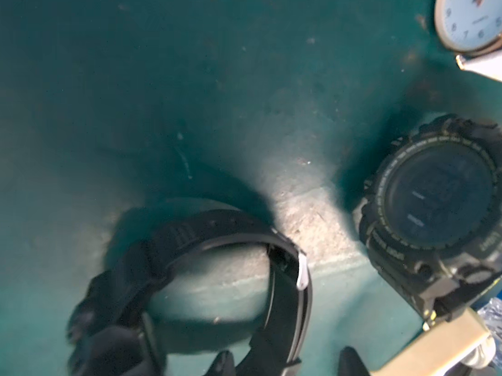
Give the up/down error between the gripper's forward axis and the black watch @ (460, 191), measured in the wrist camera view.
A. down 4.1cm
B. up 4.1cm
B.
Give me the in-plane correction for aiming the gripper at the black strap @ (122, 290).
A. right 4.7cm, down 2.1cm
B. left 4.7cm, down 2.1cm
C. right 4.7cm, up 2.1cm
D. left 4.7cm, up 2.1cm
D.
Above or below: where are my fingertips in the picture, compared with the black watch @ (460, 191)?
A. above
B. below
B.
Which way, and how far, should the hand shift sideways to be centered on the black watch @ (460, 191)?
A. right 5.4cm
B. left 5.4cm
A.
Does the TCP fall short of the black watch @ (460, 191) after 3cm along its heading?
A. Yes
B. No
B.
